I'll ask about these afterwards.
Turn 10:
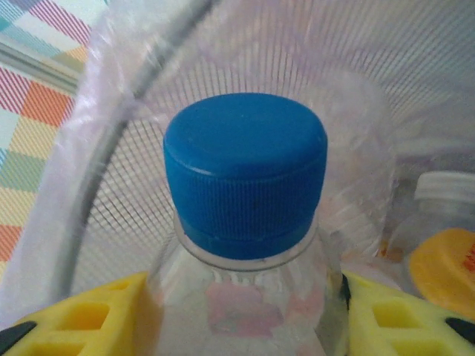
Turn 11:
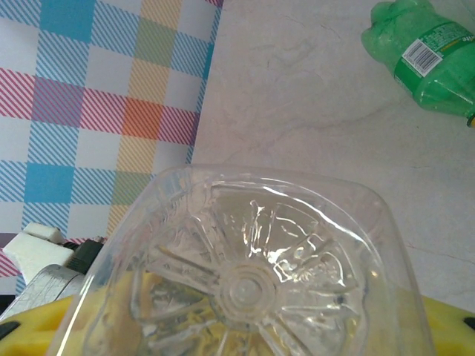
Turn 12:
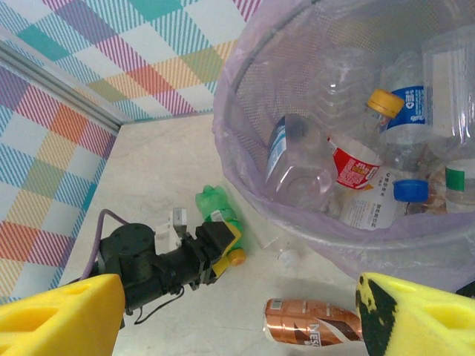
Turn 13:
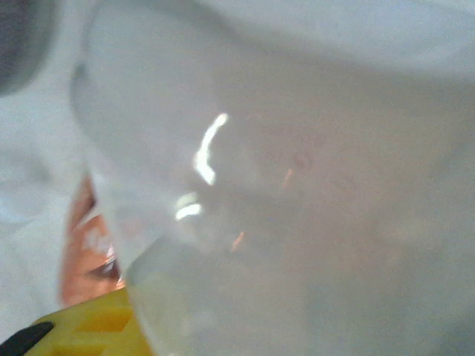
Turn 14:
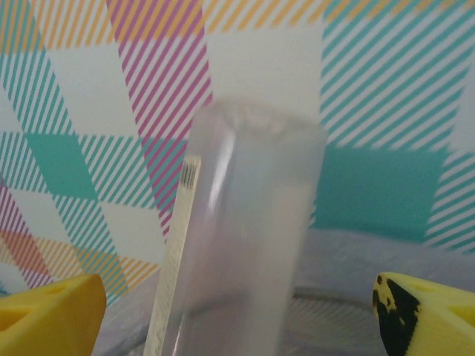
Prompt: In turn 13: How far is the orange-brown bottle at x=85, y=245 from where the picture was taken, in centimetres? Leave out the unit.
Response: 16.0

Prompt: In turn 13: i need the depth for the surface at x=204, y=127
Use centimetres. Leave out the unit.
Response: 16.9

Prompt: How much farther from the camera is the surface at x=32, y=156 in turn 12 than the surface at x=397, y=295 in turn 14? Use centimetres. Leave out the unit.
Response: 68.6

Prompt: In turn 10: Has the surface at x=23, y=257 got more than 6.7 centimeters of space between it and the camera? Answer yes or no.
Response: Yes.

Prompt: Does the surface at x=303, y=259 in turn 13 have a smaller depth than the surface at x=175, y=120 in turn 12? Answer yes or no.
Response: Yes.

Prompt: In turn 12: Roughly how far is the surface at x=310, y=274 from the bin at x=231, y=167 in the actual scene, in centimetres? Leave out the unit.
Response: 28.7

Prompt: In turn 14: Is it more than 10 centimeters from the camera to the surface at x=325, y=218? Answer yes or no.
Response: Yes.

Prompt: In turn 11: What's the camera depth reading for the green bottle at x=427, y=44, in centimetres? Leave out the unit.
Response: 23.8

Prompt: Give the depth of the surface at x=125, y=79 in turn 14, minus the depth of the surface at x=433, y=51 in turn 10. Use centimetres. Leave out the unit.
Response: 13.9

